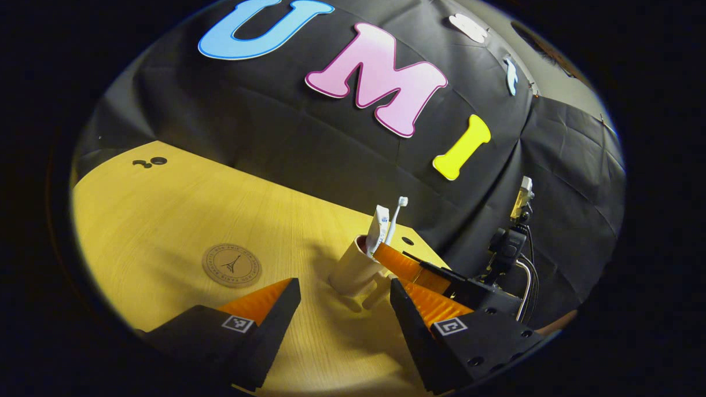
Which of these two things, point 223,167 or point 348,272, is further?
point 223,167

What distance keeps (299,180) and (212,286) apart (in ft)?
1.35

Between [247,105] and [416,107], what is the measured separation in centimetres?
46.4

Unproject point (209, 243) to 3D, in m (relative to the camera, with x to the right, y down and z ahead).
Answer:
(-0.212, 0.075, 0.206)

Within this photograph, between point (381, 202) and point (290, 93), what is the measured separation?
1.553 feet

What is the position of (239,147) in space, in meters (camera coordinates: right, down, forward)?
(-0.303, -0.156, 0.415)

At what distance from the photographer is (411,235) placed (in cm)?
67.2

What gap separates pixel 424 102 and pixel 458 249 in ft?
2.59

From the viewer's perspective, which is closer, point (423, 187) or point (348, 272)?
point (348, 272)

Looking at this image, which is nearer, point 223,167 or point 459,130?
point 223,167

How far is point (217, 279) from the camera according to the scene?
0.17 m

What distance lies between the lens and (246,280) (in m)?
0.19

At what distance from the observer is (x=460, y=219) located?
80.5cm

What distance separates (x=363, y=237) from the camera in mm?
268

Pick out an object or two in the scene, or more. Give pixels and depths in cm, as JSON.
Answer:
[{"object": "coaster", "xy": [232, 265], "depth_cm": 20.1}]

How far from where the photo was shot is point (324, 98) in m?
0.40

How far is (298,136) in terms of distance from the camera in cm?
44.4

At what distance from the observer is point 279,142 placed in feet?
1.44
